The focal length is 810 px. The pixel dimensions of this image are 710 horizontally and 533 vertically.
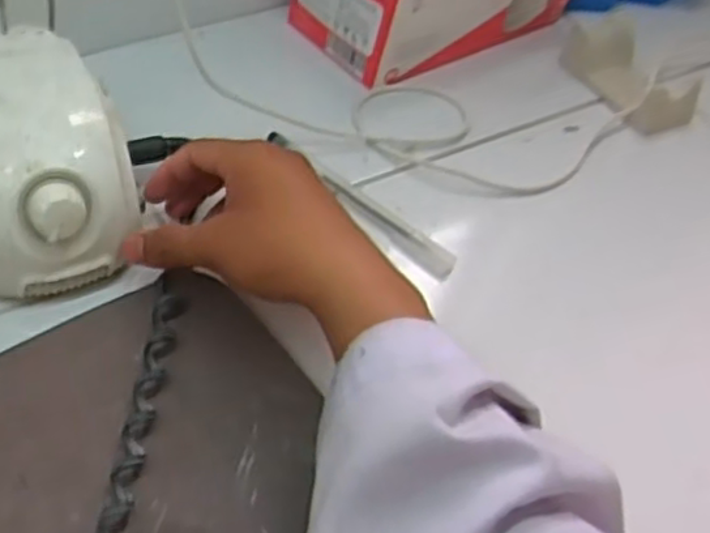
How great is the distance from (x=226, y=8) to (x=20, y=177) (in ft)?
0.95

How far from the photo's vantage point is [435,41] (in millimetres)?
588

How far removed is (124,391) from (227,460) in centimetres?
6.1

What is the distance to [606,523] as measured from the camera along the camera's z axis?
1.099ft

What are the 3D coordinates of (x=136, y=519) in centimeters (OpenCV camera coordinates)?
(-9.7, 11.2, 34.8)

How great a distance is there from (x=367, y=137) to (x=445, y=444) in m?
0.29

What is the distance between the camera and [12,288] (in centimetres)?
39.4

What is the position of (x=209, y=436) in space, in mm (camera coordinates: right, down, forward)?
(-70, 82, 384)

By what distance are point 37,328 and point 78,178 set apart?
8.3cm

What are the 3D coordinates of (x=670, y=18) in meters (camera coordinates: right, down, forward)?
(0.257, -0.210, 0.755)

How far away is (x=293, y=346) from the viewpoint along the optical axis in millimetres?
420

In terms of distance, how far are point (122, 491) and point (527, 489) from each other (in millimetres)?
171

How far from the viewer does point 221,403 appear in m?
0.40

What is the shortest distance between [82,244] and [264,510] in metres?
0.16

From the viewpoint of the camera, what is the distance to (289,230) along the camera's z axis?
0.38 meters

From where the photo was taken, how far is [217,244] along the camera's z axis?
384 millimetres

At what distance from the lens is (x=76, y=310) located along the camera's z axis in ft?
1.36

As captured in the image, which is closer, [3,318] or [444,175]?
[3,318]

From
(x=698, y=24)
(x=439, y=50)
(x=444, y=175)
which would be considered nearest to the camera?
(x=444, y=175)

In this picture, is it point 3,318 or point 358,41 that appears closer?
point 3,318

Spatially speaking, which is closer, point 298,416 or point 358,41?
point 298,416

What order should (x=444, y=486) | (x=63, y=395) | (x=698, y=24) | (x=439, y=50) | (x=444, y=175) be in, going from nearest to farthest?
(x=444, y=486)
(x=63, y=395)
(x=444, y=175)
(x=439, y=50)
(x=698, y=24)

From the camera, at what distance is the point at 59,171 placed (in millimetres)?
382
